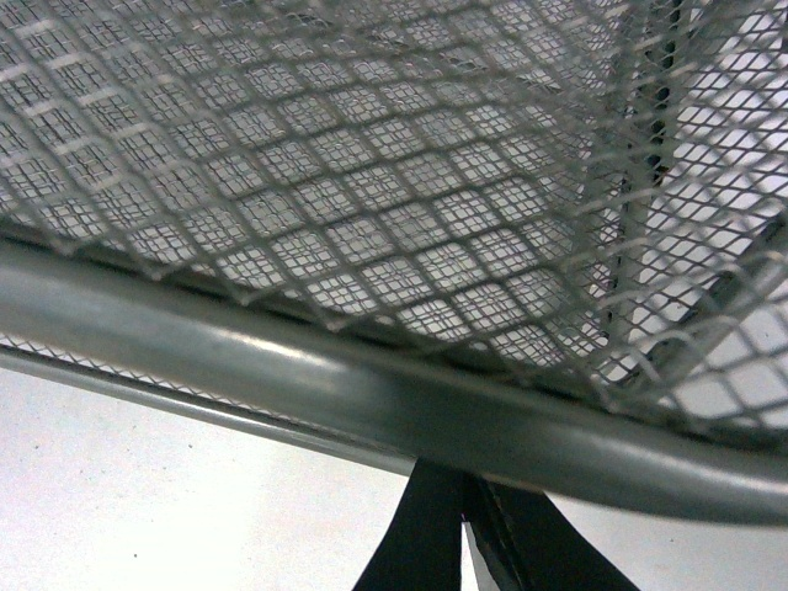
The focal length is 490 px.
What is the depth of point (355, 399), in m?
0.062
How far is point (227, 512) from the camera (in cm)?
16.6
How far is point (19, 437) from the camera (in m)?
0.167
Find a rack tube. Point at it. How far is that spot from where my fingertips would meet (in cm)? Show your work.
Where the fingertips would meet: at (433, 411), depth ≈ 10.0 cm
Rack tube: at (308, 368), depth ≈ 6.2 cm
Ahead = object depth - fingertip depth = 6.2 - 10.0 = -3.8 cm
Right of the fingertips ≈ -1.9 cm
Down from the fingertips ≈ -1.4 cm
Distance = sqrt(ahead^2 + right^2 + down^2) = sqrt((-3.8)^2 + (-1.9)^2 + (-1.4)^2) = 4.5 cm
